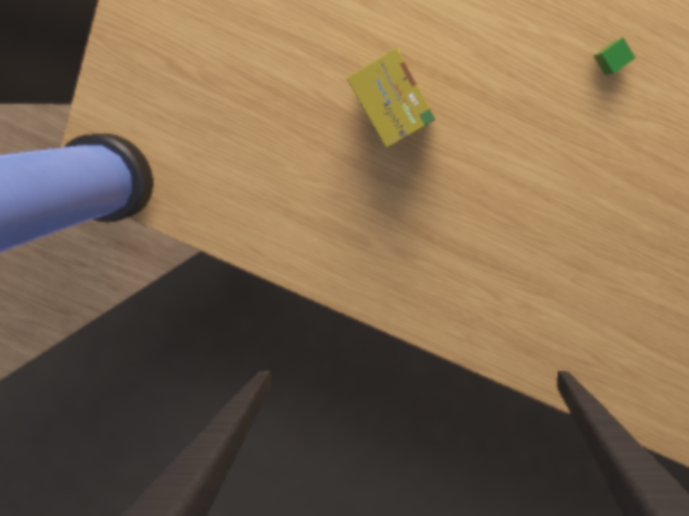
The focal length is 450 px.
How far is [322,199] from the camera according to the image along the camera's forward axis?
47.2cm

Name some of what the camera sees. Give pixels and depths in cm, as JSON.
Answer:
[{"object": "box", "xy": [390, 98], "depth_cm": 35.9}, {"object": "block", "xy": [614, 57], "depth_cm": 36.0}]

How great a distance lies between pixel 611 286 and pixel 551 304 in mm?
65

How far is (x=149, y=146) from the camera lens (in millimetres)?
485

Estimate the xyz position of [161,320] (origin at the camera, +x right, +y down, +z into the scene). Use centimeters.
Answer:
(-30.9, 10.4, 84.5)

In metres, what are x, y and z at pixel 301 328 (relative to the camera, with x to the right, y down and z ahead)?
(-0.082, 0.145, 0.985)

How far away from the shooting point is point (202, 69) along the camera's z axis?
0.450 meters

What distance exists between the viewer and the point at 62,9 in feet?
2.293

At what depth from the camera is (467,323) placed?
49.0 cm

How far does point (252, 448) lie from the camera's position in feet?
2.207

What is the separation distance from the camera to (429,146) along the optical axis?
0.435m

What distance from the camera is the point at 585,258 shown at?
444 mm
